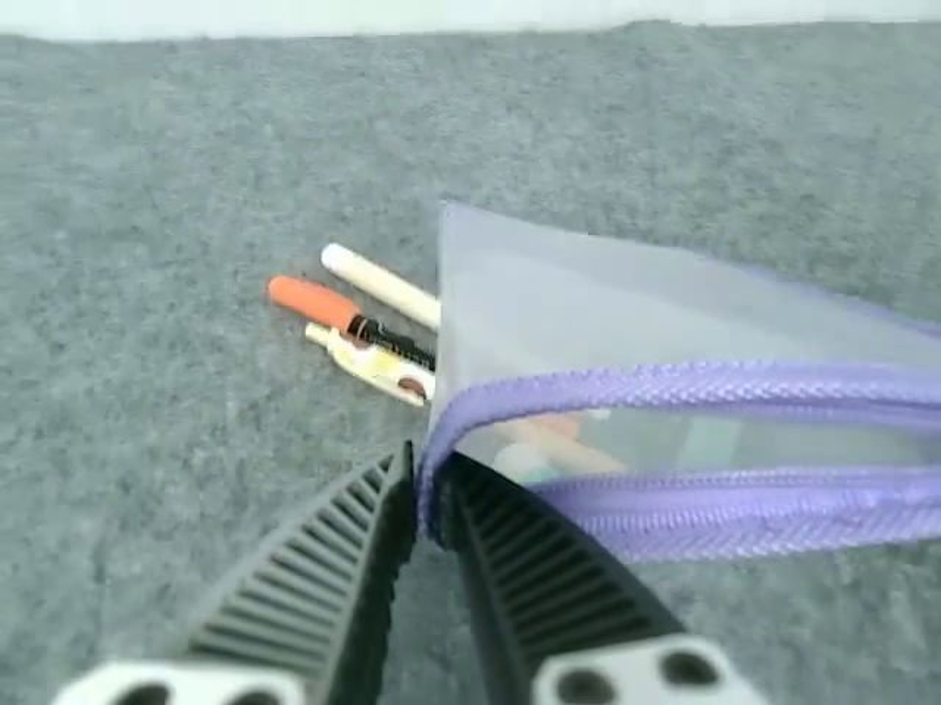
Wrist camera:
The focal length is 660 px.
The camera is eight inches above the table.
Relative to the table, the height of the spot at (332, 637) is five inches.
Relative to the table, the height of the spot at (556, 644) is five inches.
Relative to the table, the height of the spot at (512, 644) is five inches.
